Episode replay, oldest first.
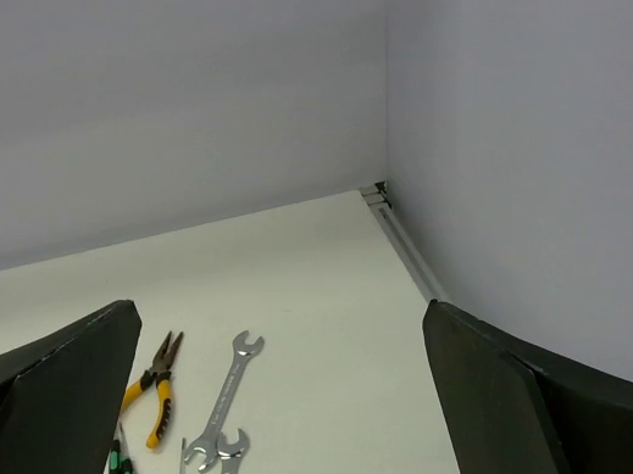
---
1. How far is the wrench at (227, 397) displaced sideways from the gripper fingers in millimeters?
left: 59
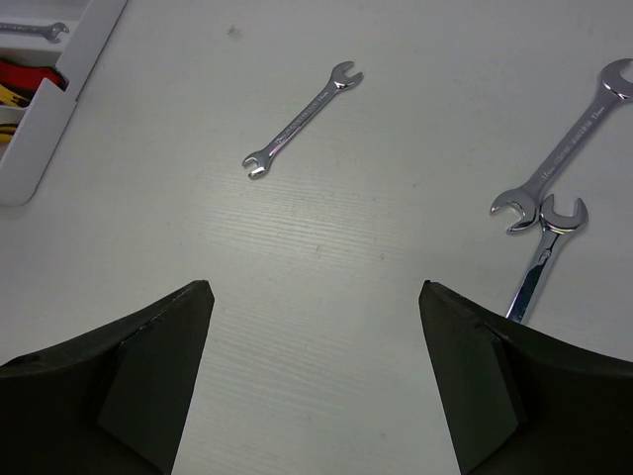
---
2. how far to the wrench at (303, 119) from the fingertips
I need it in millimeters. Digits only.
254
